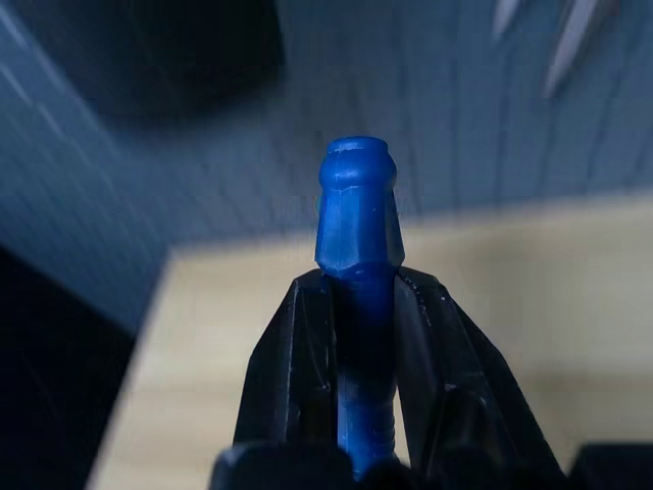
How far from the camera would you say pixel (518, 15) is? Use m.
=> 0.171m
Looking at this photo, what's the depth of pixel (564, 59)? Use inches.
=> 7.3in
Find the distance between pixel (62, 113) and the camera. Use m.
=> 0.240m
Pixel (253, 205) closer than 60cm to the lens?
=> yes
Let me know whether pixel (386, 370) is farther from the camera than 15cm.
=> no
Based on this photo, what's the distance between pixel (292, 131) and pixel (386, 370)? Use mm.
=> 171mm
